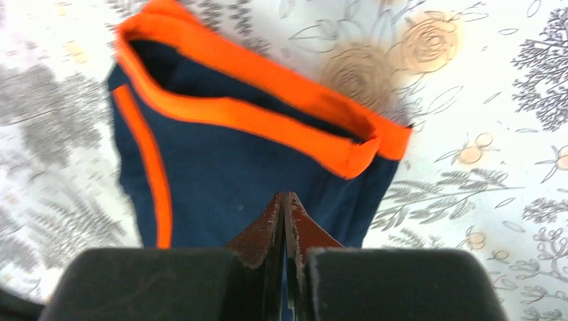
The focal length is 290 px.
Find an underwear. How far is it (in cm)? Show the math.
Location: (235, 133)
Endpoints: (111, 96), (364, 234)
Span in pixels = √((364 − 111)² + (234 − 96)²) = 288 px
Physical span ≈ 20.7 cm
Depth = focal length × physical span ÷ span in pixels = 290 × 20.7 ÷ 288 = 20.8 cm
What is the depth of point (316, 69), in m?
0.17
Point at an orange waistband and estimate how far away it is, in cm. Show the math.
Location: (164, 25)
Endpoints: (117, 29), (367, 166)
Span in pixels = √((367 − 117)² + (166 − 29)²) = 285 px
Physical span ≈ 17.0 cm
Depth = focal length × physical span ÷ span in pixels = 290 × 17.0 ÷ 285 = 17.3 cm
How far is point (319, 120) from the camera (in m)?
0.17
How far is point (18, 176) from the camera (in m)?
0.28
